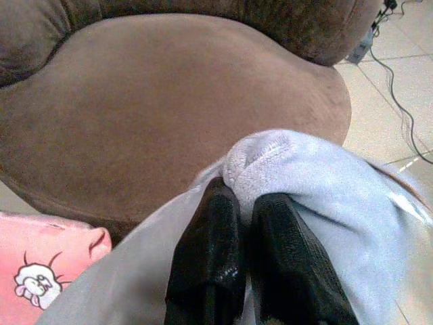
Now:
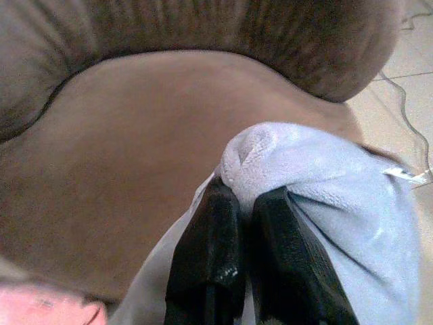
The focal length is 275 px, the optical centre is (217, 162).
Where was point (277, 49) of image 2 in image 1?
[269, 13]
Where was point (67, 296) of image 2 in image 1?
[75, 223]
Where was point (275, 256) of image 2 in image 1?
on the gripper
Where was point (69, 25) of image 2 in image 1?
out of view
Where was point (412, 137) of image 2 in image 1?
[399, 114]
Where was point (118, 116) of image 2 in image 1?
[119, 65]
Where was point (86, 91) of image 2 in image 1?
[88, 44]
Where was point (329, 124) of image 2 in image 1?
[317, 83]
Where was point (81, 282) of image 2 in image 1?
[87, 205]
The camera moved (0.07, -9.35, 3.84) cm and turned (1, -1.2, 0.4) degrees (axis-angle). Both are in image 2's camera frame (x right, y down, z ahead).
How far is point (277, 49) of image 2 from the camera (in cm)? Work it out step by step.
In image 1: (269, 13)
Lens distortion: small
Corrected for the turn = (269, 13) rotated by (-1, 1.2, -0.4) degrees = (273, 18)
Shift in y = 18 - 49 = -31 px
Pixels from centre = 18 - 162 = -144 px
Depth = (focal length * move down - pixels from centre * move ahead) / shift = (275 * (-9.35) - (-144) * 3.84) / (-31) = (-2571.25 - (-552.96)) / (-31) = -2018.29 / (-31) = 65.1 cm
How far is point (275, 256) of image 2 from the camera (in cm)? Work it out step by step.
In image 1: it moves with the camera, so can't triangulate
Depth by eye ~ 6.1 cm
